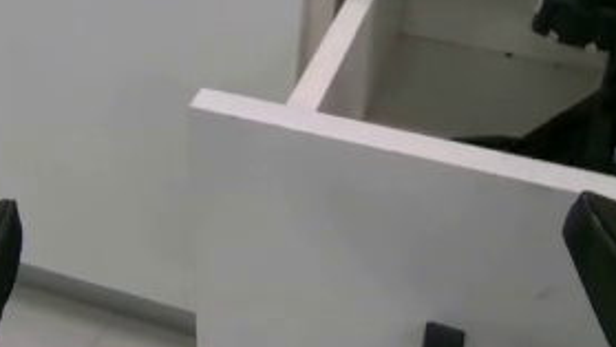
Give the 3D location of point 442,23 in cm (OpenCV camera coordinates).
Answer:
(13.3, -14.6, 75.2)

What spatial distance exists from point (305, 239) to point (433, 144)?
0.265ft

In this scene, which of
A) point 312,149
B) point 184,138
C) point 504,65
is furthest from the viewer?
point 504,65

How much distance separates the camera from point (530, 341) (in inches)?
14.22

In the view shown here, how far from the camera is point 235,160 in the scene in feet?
1.14

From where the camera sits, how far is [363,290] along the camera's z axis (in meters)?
0.37

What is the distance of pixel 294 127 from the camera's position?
0.33 m

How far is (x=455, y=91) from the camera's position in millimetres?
691

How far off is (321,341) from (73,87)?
0.37 m

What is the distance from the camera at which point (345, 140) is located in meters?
0.33

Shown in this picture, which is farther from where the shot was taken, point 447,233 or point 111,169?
point 111,169

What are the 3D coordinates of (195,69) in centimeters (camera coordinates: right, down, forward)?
(-9.4, -8.4, 60.0)

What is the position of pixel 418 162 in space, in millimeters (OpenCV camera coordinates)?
(48, -4, 323)

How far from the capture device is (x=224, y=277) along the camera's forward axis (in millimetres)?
394

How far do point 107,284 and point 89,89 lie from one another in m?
0.24

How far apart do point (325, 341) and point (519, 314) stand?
109 millimetres

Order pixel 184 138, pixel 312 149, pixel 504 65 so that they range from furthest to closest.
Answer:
pixel 504 65
pixel 184 138
pixel 312 149

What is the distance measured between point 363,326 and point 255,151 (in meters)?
0.12

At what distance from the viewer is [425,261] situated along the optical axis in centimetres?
35.0

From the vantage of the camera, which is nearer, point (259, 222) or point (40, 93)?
point (259, 222)

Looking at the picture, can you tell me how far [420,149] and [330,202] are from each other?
0.166 ft

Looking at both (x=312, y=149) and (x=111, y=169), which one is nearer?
(x=312, y=149)

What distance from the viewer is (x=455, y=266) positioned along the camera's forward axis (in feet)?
1.14
